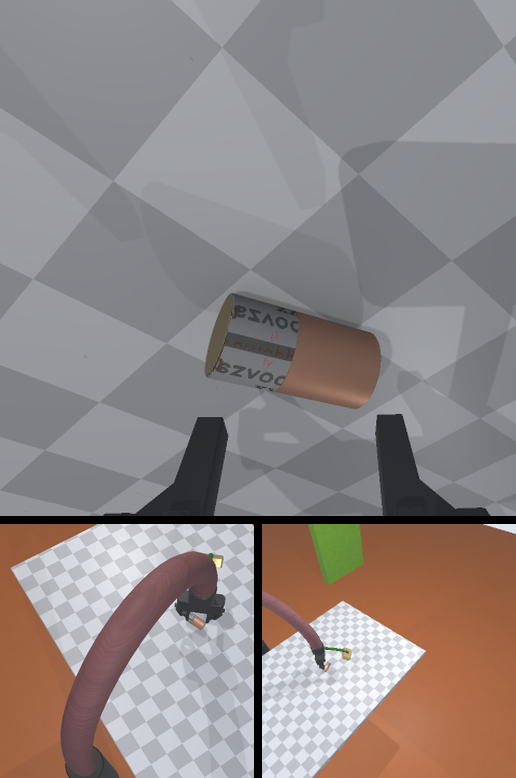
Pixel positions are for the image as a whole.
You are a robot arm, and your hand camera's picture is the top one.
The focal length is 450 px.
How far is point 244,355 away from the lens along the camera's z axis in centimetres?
12.7

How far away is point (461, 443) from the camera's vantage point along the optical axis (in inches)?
8.04

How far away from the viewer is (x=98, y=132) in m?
0.114

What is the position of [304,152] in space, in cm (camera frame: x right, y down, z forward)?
(1.2, -2.7, 11.4)

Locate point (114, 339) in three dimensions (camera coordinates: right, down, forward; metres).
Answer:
(-0.047, 0.028, 0.161)

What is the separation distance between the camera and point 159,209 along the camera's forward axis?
0.417 feet

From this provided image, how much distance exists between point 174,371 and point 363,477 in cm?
12.3

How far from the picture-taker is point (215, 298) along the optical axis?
0.483 feet

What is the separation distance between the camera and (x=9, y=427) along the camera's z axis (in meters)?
0.195

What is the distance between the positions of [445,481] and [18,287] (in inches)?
8.74

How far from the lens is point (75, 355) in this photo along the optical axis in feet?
0.546

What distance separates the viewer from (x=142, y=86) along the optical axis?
106 mm
